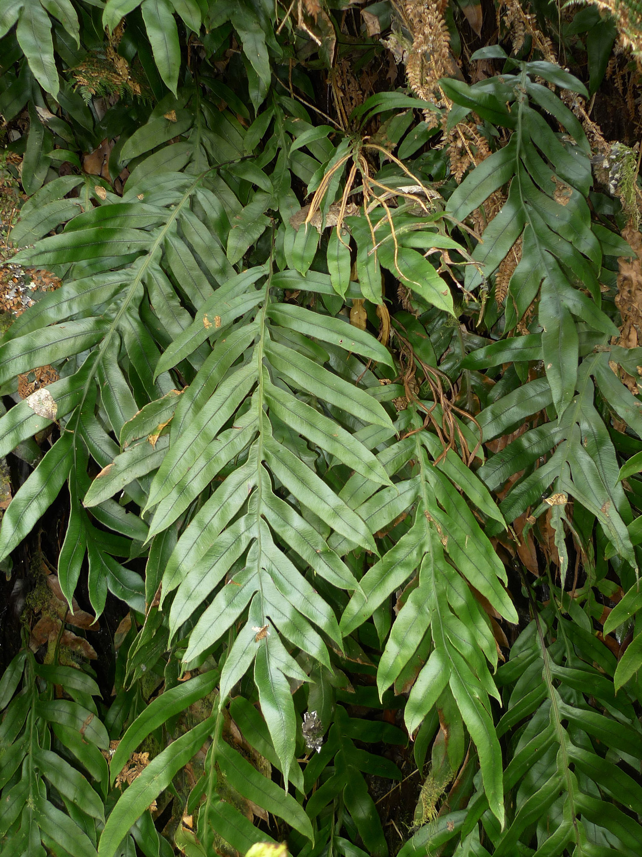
1. Please report the distance between the lens and the dried brown frond seen at (437, 397).
It's 59.9 centimetres away.
2. What is the depth value of the spot at pixel (620, 381)?
54.5 centimetres or so.
3. Tell me by how much the spot at pixel (482, 394) is farther from the camera than the spot at pixel (301, 262).
by 8.6 centimetres
4. I'd like to know the distance between the dried brown frond seen at (437, 397) and the spot at pixel (620, 381).
The distance is about 12.5 centimetres.
5. How much distance lies between the spot at pixel (301, 262) and the spot at pixel (256, 636), point to point?
My estimate is 23.5 centimetres.
6. what depth is the spot at pixel (256, 636) at
It's 47.1 centimetres away.
